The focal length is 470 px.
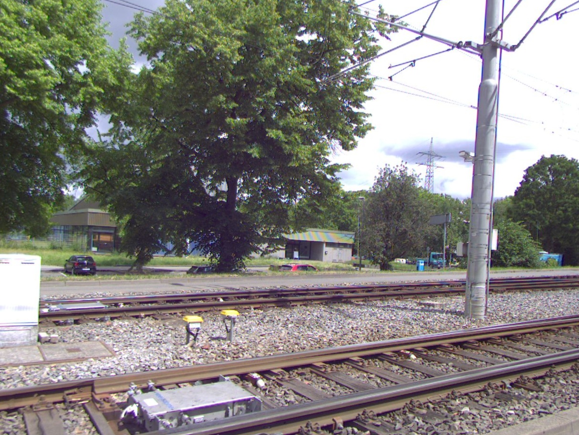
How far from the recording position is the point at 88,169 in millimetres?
20568

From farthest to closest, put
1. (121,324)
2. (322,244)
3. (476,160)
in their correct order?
(322,244), (476,160), (121,324)

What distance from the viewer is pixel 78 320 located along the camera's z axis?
7.13 meters

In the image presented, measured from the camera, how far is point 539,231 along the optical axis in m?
60.2

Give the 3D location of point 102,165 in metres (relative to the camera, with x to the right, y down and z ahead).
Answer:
(-8.52, -2.24, 20.82)

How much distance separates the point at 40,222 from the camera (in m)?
20.7

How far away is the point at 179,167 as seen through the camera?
66.8 feet

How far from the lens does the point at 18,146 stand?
17722 mm

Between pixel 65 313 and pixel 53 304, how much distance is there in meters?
0.55

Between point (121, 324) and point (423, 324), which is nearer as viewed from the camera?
point (121, 324)

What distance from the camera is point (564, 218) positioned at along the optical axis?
56132 millimetres

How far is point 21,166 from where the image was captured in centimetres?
1837

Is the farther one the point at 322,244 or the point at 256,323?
the point at 322,244

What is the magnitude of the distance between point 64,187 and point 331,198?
12.7m

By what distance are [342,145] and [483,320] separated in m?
12.3

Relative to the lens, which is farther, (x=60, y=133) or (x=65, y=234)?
(x=65, y=234)

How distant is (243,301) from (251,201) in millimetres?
14210

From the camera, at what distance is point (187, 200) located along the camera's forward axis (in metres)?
20.0

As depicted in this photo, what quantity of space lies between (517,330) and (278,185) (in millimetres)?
17637

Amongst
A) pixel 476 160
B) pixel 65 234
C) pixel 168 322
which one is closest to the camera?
pixel 168 322

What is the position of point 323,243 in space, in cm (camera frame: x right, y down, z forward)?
(473, 358, 6833)

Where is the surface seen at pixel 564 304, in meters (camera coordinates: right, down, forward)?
(6.66, 2.03, 11.84)

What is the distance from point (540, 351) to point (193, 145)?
720 inches
